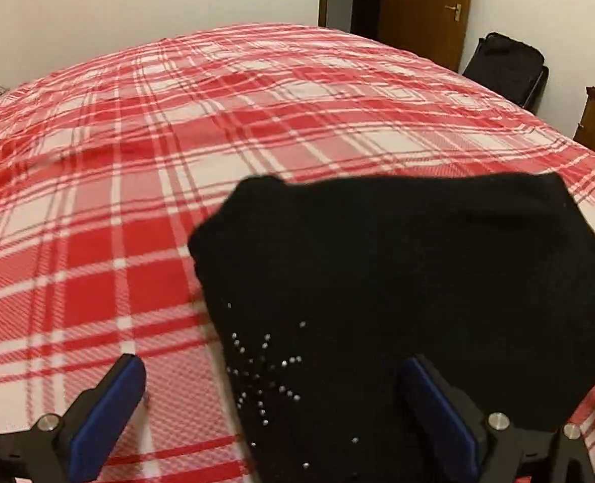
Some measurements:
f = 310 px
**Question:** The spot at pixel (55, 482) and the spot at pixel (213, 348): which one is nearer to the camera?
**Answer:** The spot at pixel (55, 482)

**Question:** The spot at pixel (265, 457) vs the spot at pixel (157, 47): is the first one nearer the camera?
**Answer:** Yep

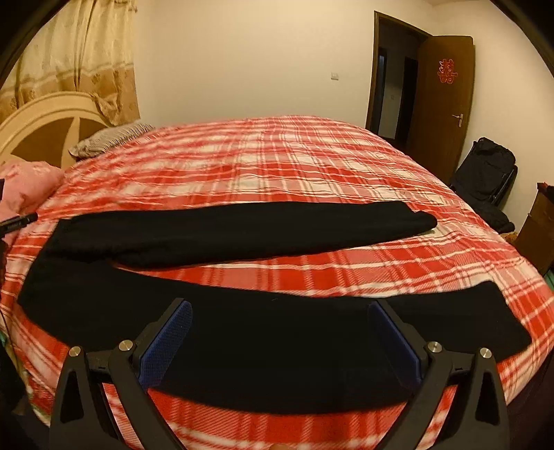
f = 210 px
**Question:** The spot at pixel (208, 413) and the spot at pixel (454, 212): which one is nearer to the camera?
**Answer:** The spot at pixel (208, 413)

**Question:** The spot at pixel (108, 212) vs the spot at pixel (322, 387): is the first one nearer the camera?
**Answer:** Nope

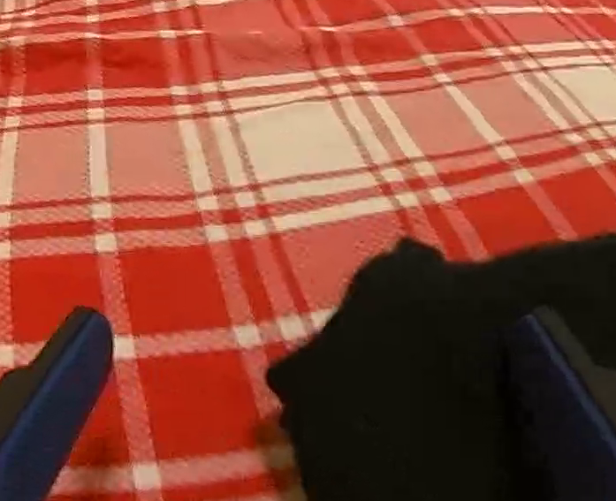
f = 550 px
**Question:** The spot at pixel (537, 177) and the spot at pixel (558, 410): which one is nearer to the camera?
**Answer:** The spot at pixel (558, 410)

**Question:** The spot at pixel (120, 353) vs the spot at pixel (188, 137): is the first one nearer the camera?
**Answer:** Yep

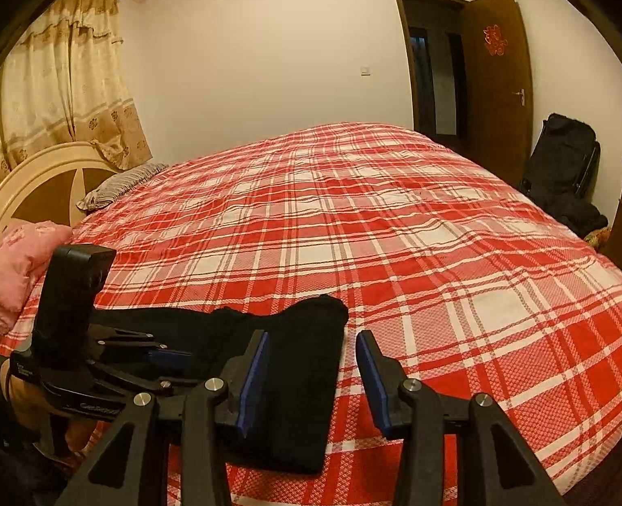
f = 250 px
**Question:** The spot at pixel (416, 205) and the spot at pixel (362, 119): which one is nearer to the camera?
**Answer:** The spot at pixel (416, 205)

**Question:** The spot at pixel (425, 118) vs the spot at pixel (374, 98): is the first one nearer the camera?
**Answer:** Nope

